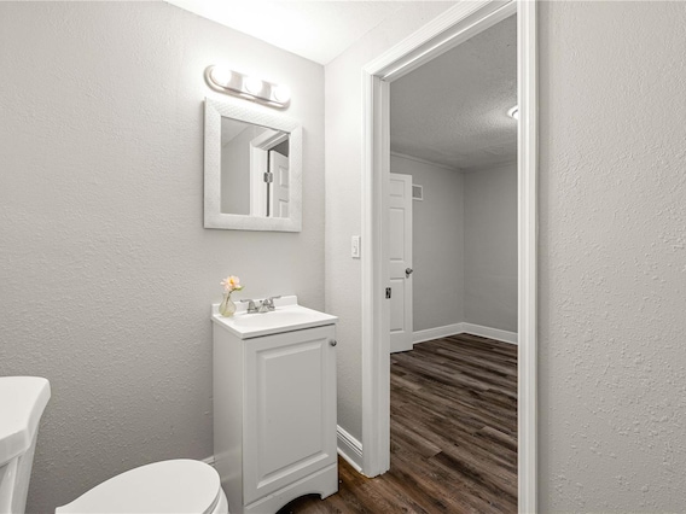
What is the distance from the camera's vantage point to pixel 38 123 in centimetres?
135

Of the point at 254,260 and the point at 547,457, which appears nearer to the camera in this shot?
the point at 547,457

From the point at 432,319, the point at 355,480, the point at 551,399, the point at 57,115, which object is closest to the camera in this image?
the point at 551,399

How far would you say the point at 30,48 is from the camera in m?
1.34

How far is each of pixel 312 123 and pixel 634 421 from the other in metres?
1.96

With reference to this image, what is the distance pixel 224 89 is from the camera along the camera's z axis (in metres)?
1.77

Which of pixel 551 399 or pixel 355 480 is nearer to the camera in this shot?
pixel 551 399

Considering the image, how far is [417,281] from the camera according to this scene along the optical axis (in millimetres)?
4372

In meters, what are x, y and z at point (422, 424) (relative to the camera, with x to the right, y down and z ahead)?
(0.53, 1.13, 2.31)

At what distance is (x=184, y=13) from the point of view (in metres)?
1.68

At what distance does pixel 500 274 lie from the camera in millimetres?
4430

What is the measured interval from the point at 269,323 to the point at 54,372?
0.86m

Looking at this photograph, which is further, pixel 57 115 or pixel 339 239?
pixel 339 239

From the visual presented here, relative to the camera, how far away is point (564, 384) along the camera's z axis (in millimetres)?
1047

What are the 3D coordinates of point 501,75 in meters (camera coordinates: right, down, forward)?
(1.07, -1.22, 2.30)

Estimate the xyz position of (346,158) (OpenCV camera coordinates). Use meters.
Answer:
(0.02, -0.56, 1.95)

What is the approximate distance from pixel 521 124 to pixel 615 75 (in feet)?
0.84

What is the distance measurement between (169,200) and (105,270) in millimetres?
414

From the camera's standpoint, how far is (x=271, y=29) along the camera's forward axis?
181 cm

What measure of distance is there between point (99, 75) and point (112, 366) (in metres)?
1.26

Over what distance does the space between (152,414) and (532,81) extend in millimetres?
2046

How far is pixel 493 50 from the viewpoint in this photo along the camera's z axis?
6.57 ft

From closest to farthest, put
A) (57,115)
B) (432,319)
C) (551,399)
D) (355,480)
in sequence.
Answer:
1. (551,399)
2. (57,115)
3. (355,480)
4. (432,319)
